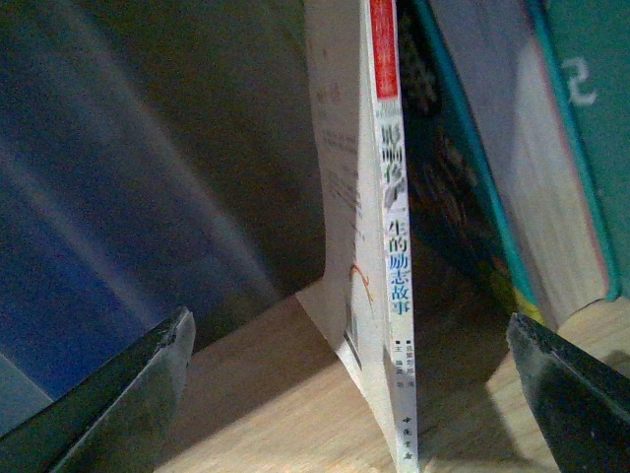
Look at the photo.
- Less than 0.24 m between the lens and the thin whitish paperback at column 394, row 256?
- Yes
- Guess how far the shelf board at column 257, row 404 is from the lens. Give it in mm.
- 266 mm
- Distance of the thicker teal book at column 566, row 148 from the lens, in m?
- 0.154 m
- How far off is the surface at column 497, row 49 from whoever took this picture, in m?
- 0.142 m
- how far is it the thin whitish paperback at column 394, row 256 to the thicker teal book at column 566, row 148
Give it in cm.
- 9.2 cm
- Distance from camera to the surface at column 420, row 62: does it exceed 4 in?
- Yes
